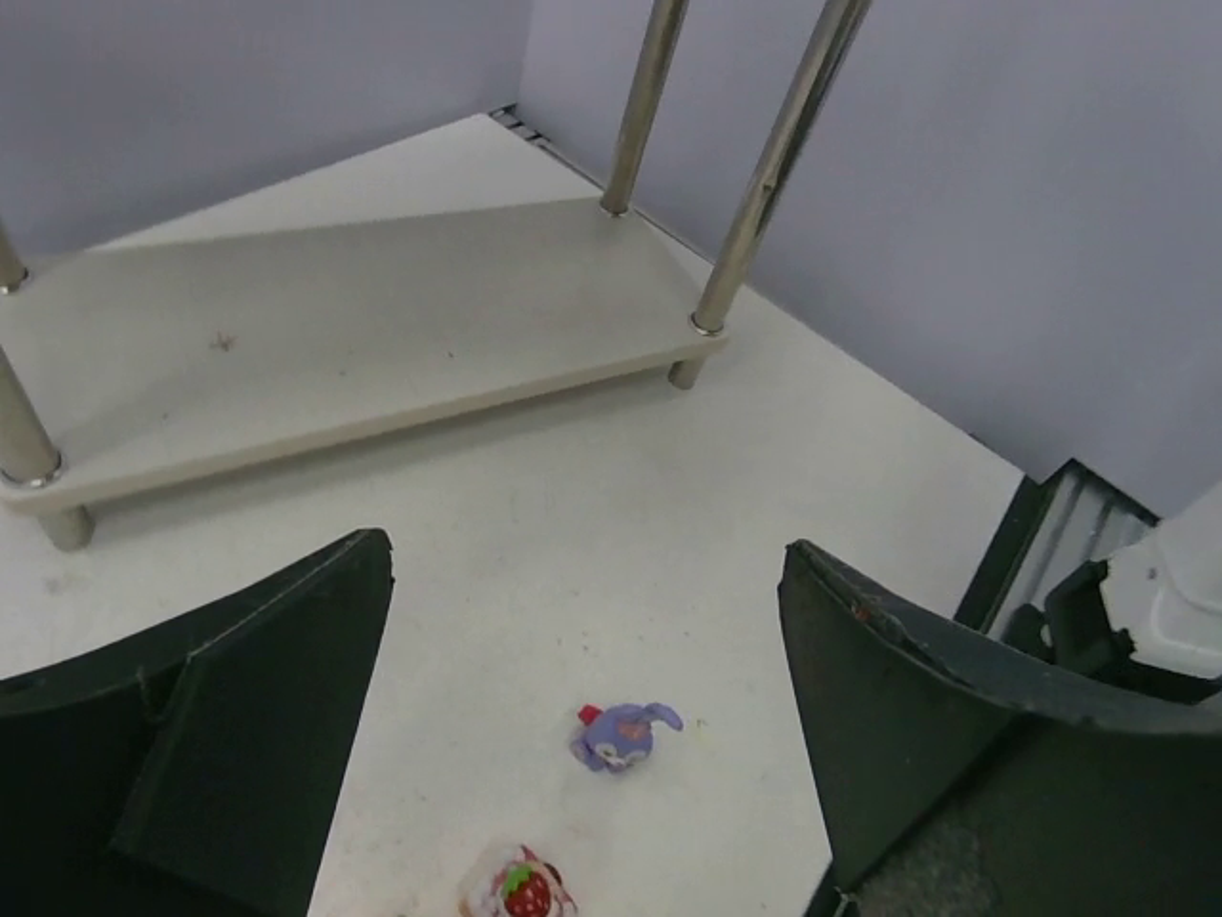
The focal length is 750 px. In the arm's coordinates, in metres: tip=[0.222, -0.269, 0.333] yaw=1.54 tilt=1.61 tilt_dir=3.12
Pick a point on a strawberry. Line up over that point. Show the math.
Strawberry: at (531, 889)
Spot straight below the gripper: (431, 894)
Gap right in the picture ≈ 0.047 m
Gap up in the picture ≈ 0.000 m
Picture right, in the arm's axes = (cos(yaw), sin(yaw)) = (cos(1.54), sin(1.54)) = (0.031, 1.000)
Picture up, in the arm's axes = (-sin(yaw), cos(yaw)) = (-1.000, 0.031)
Move = gap right × picture right + gap up × picture up = 0.047 × (0.031, 1.000) + 0.000 × (-1.000, 0.031) = (0.001, 0.047) m
Target = tip + move = (0.222, -0.269) + (0.001, 0.047) = (0.223, -0.222) m
Length of the move = √(0.001² + 0.047²) = 0.047 m
Lined up to begin with (within 0.02 m)? 0.047 ≥ 0.02, so no
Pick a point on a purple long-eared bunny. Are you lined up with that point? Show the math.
Purple long-eared bunny: at (613, 744)
Spot straight below the gripper: (431, 894)
Gap right in the picture ≈ 0.083 m
Gap up in the picture ≈ 0.072 m
Picture right, in the arm's axes = (cos(yaw), sin(yaw)) = (cos(1.54), sin(1.54)) = (0.031, 1.000)
Picture up, in the arm's axes = (-sin(yaw), cos(yaw)) = (-1.000, 0.031)
Move = gap right × picture right + gap up × picture up = 0.083 × (0.031, 1.000) + 0.072 × (-1.000, 0.031) = (-0.069, 0.085) m
Target = tip + move = (0.222, -0.269) + (-0.069, 0.085) = (0.153, -0.184) m
Length of the move = √((-0.069)² + 0.085²) = 0.109 m
Lined up (within 0.02 m)? 0.109 ≥ 0.02, so no
